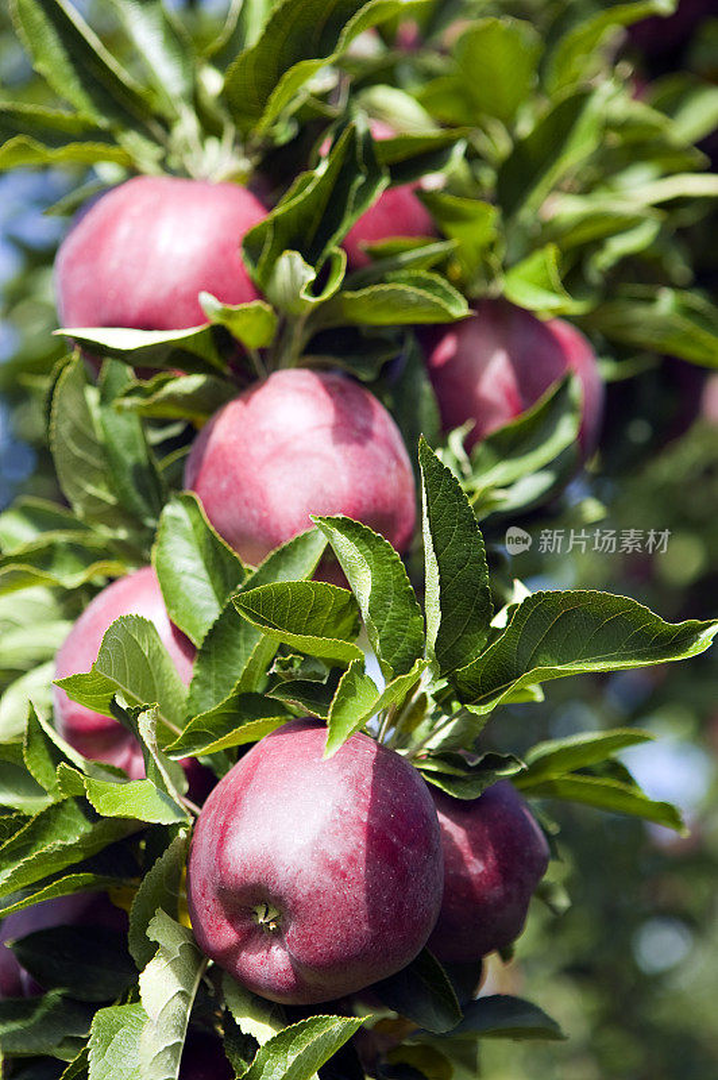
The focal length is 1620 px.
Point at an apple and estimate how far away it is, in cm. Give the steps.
Pixel: (315, 866)
Endpoints: (269, 998), (358, 733)
Size in pixels = sqrt((358 - 269)**2 + (998 - 733)**2) = 280 px
Physical size ~ 8.0 cm
Depth = focal length * physical size / size in pixels = 1620 * 8.0 / 280 = 46.3 cm
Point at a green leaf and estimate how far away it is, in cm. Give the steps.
Pixel: (451, 569)
Endpoints: (421, 439), (462, 666)
Size in pixels = sqrt((462 - 421)**2 + (666 - 439)**2) = 231 px
Physical size ~ 7.0 cm
Depth = focal length * physical size / size in pixels = 1620 * 7.0 / 231 = 49.1 cm
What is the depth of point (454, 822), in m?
0.519
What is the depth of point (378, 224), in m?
0.642
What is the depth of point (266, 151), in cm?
64.9
